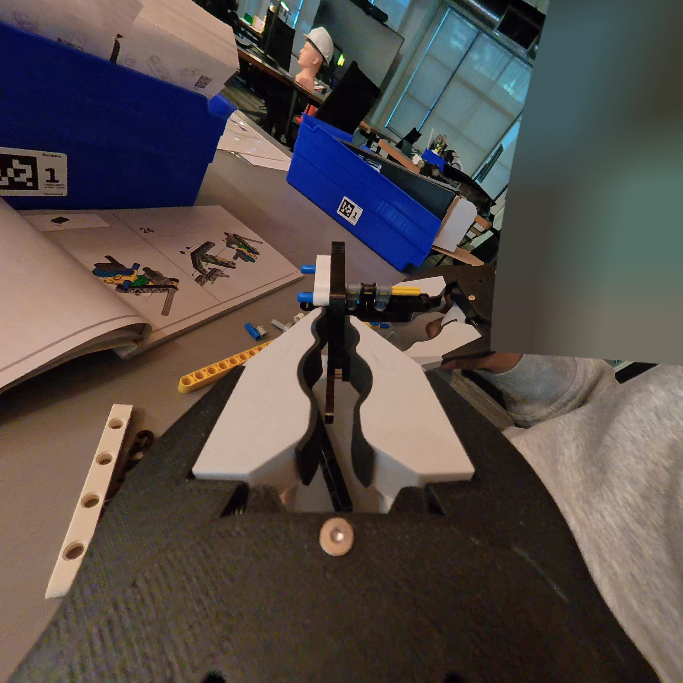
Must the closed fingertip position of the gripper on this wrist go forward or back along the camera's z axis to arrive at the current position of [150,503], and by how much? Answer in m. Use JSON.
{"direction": "back", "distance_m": 0.094}

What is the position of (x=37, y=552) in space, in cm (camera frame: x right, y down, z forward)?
(-10.7, 7.4, 10.0)

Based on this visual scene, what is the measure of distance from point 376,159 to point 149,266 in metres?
0.417

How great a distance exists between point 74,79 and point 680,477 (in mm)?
407

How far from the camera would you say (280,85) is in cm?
222.4

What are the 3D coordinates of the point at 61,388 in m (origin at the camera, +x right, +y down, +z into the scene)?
(-0.133, 0.022, 0.136)

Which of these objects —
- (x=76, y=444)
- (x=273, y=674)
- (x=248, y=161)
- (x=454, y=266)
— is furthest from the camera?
(x=248, y=161)

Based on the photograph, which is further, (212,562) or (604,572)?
(604,572)

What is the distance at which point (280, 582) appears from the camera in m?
0.045

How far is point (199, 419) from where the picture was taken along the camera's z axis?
0.251ft

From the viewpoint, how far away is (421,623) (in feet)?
0.135

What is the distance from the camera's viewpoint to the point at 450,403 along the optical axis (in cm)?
8.3

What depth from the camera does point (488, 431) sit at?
0.074m

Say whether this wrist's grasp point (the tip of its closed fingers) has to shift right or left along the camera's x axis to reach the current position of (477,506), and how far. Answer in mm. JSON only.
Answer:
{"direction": "right", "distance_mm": 28}

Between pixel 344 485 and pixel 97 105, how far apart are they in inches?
10.71

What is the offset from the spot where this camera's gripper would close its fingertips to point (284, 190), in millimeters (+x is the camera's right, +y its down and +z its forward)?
(-94, -237, 324)

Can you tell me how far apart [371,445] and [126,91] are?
254 millimetres

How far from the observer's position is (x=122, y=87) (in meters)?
0.175

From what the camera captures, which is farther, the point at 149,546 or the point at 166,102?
the point at 166,102

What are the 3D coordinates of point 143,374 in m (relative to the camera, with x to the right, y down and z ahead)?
(-0.110, 0.019, 0.160)

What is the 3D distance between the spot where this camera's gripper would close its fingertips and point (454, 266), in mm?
189

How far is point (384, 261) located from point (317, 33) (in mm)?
2838

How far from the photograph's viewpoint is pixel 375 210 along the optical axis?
1.533 feet

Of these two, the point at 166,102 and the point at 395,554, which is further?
the point at 166,102

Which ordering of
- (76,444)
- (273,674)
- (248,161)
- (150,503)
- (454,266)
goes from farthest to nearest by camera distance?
(248,161) → (454,266) → (76,444) → (150,503) → (273,674)

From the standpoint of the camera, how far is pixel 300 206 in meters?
0.466
